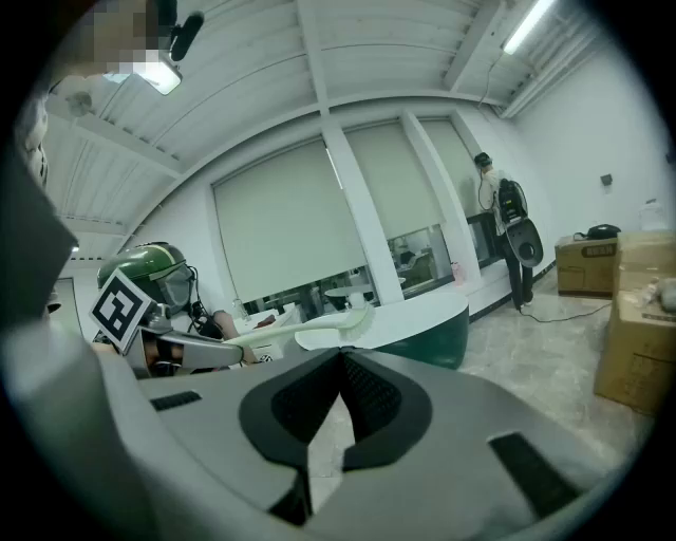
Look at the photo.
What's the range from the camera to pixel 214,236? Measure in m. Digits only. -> 1.566
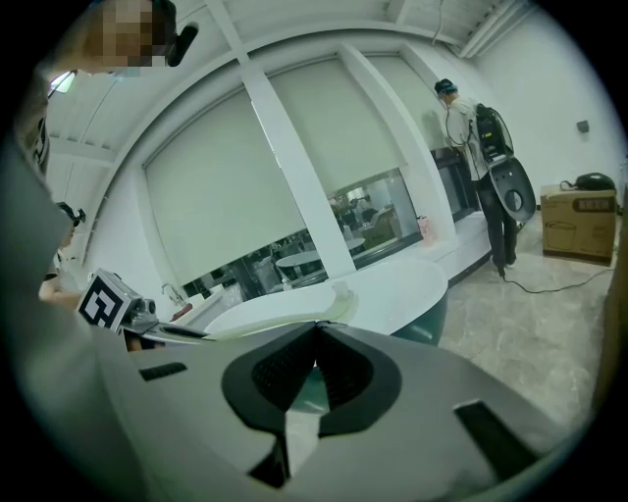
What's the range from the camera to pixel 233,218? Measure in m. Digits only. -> 1.131
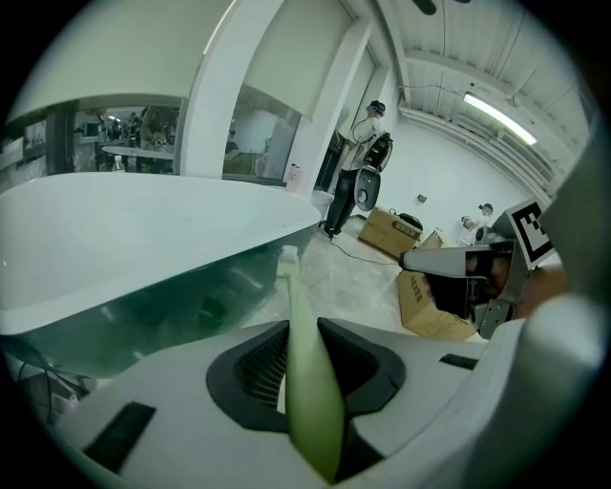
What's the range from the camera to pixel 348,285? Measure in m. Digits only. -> 1.147
